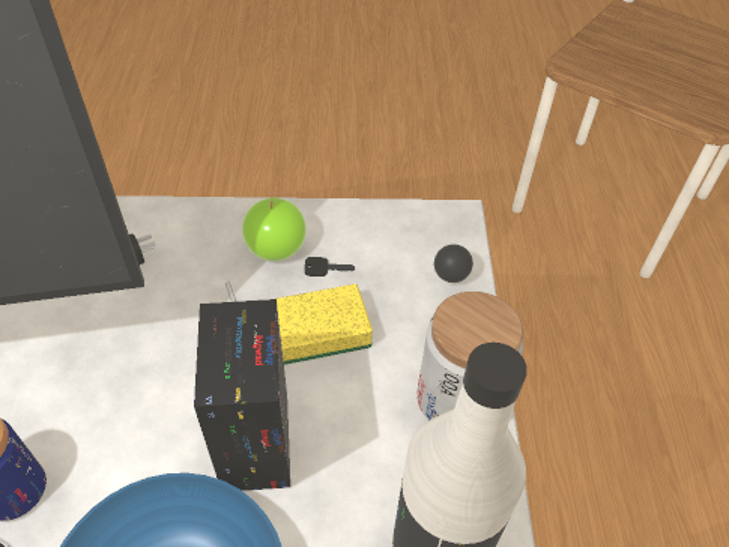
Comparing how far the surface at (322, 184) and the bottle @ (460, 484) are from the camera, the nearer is the bottle @ (460, 484).
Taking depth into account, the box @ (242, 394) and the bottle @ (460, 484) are 18 cm apart.
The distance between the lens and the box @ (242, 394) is 51 cm.
